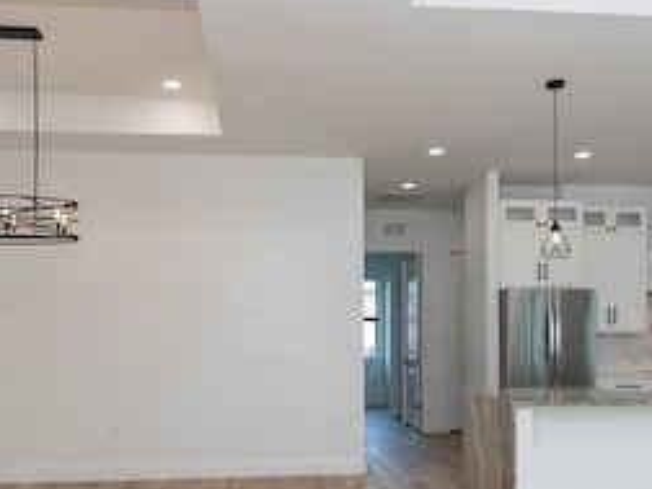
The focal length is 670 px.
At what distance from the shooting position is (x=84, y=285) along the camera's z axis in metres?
6.28

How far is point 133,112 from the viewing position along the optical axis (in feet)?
19.5

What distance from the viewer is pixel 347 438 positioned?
6.32 meters

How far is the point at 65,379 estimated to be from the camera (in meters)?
6.15

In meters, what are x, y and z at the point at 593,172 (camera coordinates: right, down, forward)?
(2.84, -0.71, 7.31)

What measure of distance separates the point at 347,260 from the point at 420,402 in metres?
3.32

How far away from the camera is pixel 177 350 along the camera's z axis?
20.7 ft

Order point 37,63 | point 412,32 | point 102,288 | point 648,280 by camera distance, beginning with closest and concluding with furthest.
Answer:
point 412,32
point 37,63
point 102,288
point 648,280

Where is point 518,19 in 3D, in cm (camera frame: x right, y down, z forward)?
(103, -116, 379)

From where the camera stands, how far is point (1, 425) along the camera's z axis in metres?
6.01

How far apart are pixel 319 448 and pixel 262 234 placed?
2.14 metres

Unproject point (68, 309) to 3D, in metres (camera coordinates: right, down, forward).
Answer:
(-2.40, 0.64, 6.24)

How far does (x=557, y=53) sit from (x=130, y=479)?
494 cm

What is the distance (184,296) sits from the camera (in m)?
6.37

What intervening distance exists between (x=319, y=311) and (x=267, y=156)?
1558mm

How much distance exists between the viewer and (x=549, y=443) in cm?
438

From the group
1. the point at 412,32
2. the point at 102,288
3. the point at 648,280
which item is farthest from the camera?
the point at 648,280

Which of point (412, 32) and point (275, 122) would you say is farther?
point (275, 122)

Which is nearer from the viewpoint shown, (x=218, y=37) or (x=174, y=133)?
(x=218, y=37)

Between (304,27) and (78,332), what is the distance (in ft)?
12.5

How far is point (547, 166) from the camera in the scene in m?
7.04

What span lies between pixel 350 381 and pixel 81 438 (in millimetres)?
2578

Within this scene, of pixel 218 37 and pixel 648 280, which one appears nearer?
pixel 218 37
